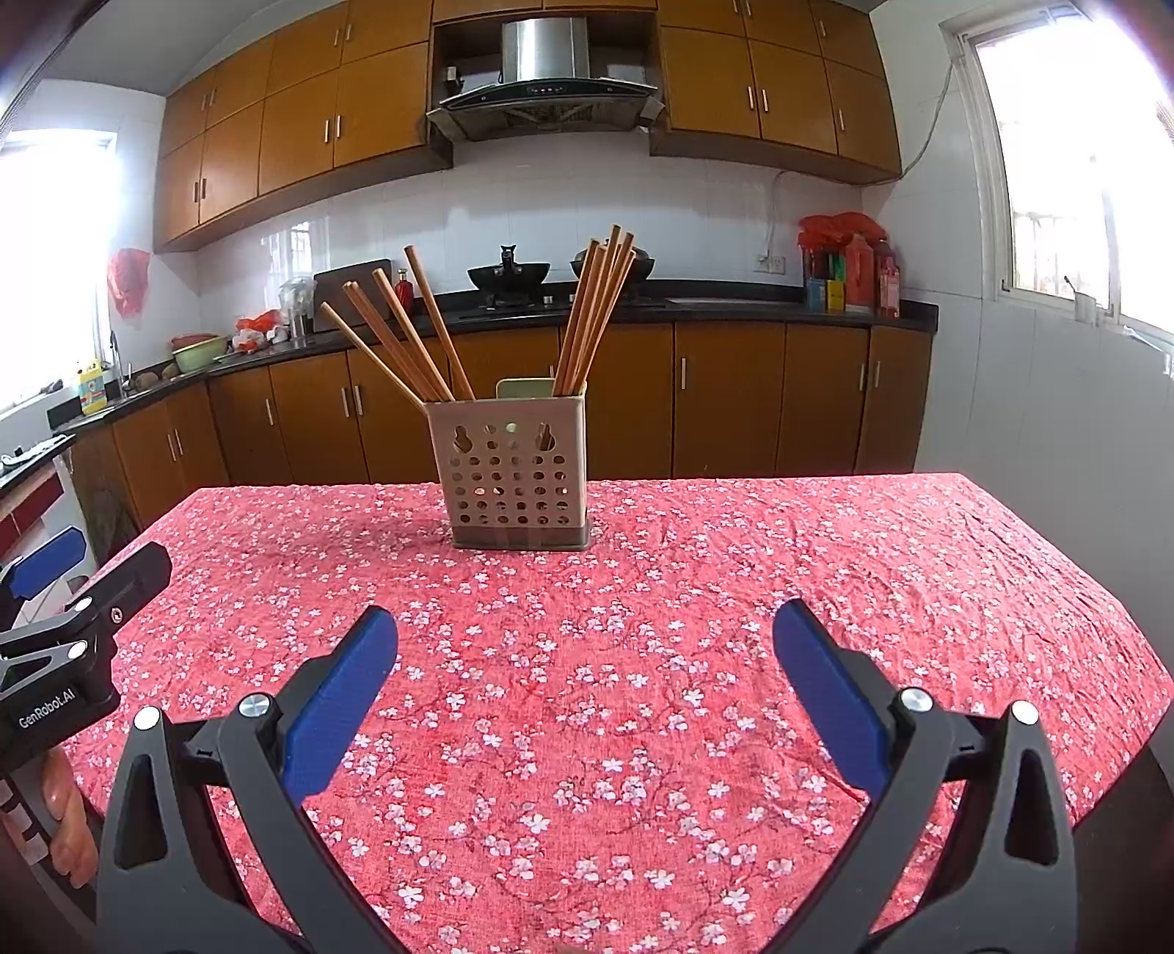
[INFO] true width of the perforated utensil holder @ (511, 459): 12 centimeters
